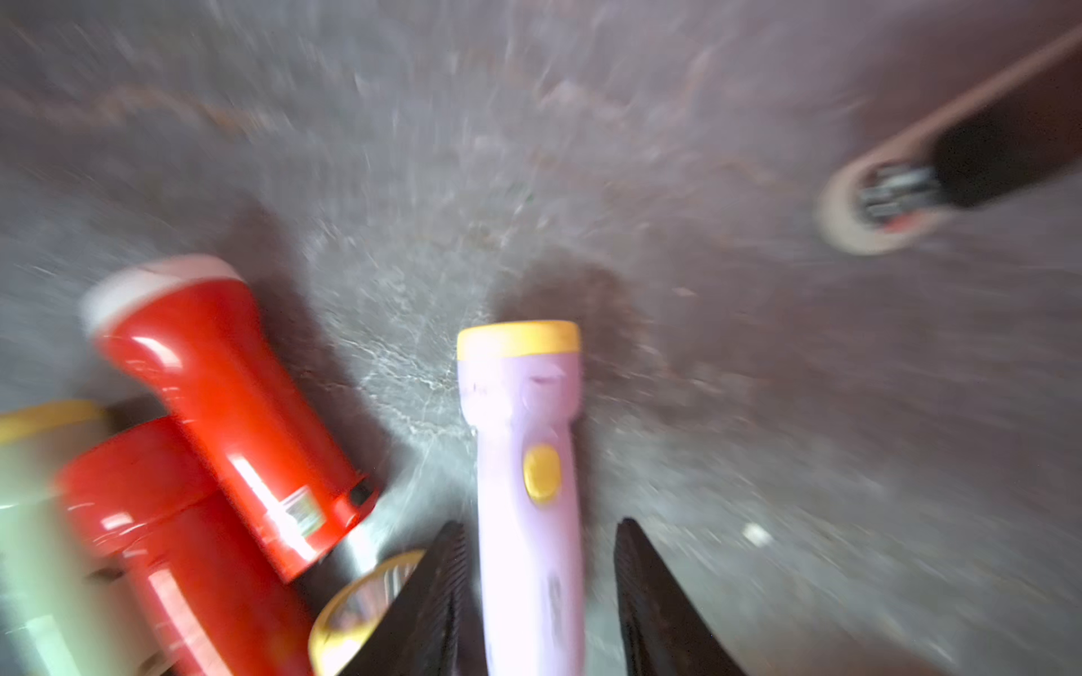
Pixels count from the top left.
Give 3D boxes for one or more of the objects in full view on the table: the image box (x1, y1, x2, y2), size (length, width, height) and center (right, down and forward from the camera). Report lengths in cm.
1. red flashlight: [82, 255, 376, 582], [11.5, 4.2, 4.8], [-11.3, 2.7, 14.9] cm

